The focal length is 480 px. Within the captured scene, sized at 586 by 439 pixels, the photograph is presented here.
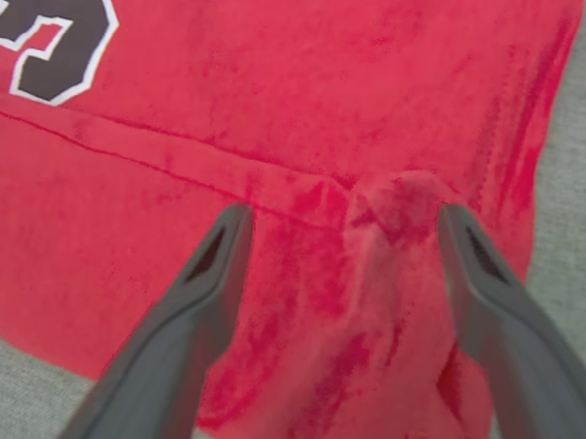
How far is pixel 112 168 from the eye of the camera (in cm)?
14.2

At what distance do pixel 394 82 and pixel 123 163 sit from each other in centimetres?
8.3

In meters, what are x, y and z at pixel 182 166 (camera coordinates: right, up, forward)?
(-0.032, 0.015, 0.138)

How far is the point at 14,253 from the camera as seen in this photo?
142 millimetres

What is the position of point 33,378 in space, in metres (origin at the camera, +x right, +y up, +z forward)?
(-0.075, -0.046, 0.144)

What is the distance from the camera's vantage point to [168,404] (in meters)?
0.070

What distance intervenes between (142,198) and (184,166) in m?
0.015

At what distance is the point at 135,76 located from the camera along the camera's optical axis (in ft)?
0.503

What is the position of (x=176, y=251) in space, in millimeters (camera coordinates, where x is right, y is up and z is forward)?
(-32, -9, 135)

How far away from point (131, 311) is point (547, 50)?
0.444ft

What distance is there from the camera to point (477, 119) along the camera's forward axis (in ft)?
0.403

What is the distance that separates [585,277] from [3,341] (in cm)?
16.2

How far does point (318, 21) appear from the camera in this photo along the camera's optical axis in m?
0.148

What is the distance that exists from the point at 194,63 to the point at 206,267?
8.6 cm

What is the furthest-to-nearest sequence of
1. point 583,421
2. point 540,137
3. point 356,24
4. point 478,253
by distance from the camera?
point 356,24, point 540,137, point 478,253, point 583,421

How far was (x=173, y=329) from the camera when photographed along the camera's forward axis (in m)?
0.078

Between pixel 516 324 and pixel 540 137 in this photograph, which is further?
pixel 540 137

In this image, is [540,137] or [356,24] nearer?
[540,137]

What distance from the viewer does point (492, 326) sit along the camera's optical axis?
7.6 cm

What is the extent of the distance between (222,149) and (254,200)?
0.065ft

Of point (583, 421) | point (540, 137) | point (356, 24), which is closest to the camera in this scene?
point (583, 421)

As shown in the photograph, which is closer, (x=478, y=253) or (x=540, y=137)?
(x=478, y=253)

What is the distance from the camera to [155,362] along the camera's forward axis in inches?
2.87
